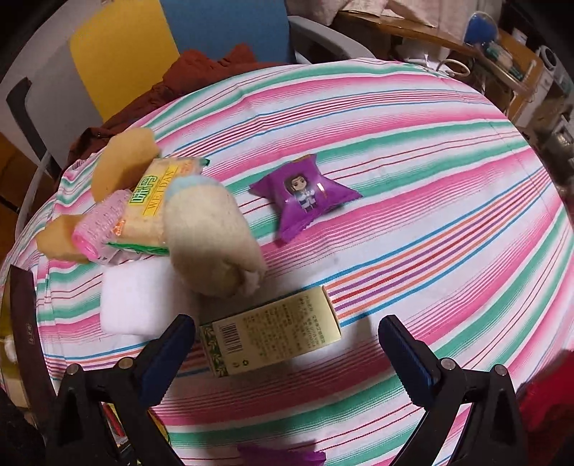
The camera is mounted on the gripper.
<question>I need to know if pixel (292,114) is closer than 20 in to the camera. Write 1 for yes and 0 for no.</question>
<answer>1</answer>
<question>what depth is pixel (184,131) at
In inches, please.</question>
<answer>Maybe 8.2 in.</answer>
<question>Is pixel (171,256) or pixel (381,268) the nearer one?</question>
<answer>That would be pixel (171,256).</answer>
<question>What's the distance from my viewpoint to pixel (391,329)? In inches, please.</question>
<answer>Maybe 3.7 in.</answer>
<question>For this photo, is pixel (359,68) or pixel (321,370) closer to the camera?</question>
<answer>Pixel (321,370), by the look of it.</answer>
